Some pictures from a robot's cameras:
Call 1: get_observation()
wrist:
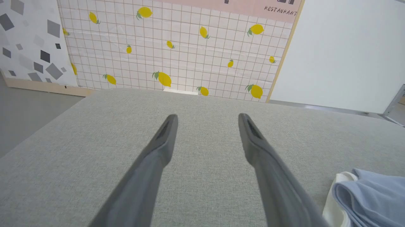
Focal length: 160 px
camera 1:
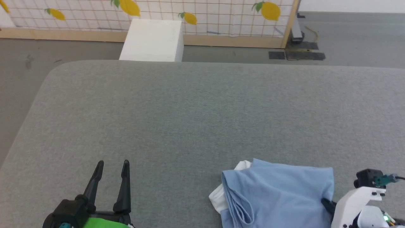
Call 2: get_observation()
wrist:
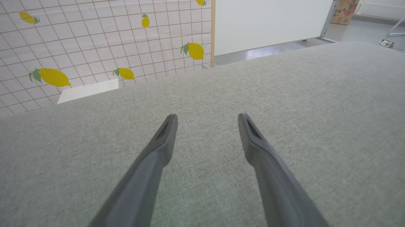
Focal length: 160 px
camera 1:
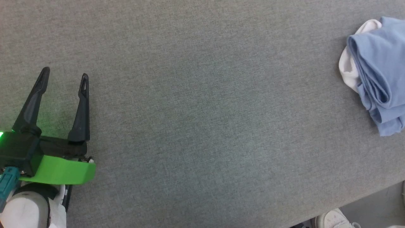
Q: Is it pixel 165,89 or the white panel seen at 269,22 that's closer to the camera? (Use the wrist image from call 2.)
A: Pixel 165,89
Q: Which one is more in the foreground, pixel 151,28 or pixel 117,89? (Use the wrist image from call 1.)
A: Pixel 117,89
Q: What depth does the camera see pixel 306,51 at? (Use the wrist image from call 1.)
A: 103.8 centimeters
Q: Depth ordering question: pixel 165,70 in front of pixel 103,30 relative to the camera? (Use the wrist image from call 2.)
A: Nope
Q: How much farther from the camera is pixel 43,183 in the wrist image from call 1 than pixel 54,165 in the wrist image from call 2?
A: 7.3 centimeters
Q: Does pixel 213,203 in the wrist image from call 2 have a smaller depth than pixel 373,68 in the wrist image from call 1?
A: Yep
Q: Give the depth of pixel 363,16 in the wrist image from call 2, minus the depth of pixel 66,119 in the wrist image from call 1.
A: 195.9 centimeters
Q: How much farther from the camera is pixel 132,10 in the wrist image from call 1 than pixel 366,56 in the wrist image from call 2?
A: 48.0 centimeters
